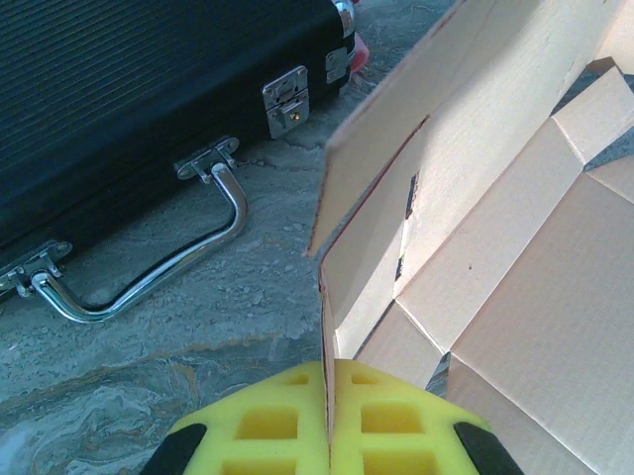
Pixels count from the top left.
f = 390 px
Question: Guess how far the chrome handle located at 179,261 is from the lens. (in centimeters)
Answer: 19.9

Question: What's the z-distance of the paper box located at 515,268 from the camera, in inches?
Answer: 7.8

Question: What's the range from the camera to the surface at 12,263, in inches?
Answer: 6.7

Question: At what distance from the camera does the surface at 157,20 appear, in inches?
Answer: 7.3

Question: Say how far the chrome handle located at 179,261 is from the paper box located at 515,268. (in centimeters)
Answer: 17.2

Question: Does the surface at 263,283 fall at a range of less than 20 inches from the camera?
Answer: yes

